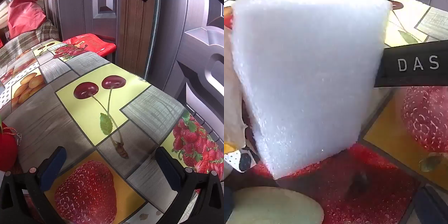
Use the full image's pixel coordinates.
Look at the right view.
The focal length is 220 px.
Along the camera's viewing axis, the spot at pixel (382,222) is 10.2cm out.
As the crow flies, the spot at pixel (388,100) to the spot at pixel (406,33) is 9.9cm.
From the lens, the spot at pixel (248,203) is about 10.3cm away.
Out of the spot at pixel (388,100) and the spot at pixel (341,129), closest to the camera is the spot at pixel (341,129).
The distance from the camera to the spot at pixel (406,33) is 21.0cm.
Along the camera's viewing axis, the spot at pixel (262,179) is 11.2cm out.
